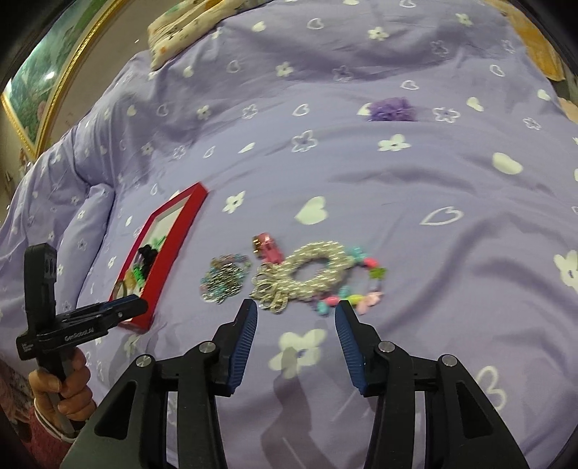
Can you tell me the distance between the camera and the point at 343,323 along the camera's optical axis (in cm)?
10.5

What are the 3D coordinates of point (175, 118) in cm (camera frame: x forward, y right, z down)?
(49.5, -34.2, -37.1)

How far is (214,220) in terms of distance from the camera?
32.7 cm

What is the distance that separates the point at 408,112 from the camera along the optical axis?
0.24 meters

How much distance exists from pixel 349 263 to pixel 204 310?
6.33 inches

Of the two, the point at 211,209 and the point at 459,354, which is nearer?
the point at 459,354

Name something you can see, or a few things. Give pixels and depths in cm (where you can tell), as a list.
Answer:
- pearl bracelet (318, 271)
- purple scrunchie (392, 108): 25.3 cm

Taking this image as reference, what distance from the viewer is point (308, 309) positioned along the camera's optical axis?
17.0 cm

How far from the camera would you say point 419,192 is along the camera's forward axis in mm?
189

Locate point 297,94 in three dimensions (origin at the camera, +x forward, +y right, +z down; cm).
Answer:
(42.3, 0.8, -35.1)

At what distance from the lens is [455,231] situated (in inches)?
5.46

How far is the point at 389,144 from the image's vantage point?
0.25m

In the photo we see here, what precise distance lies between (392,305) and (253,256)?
6.19 inches

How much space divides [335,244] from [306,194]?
0.332ft

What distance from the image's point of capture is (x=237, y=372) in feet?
0.25

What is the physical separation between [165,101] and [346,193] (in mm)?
610

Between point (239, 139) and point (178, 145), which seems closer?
point (239, 139)

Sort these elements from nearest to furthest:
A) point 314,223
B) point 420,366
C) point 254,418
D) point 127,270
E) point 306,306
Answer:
point 420,366, point 254,418, point 306,306, point 314,223, point 127,270
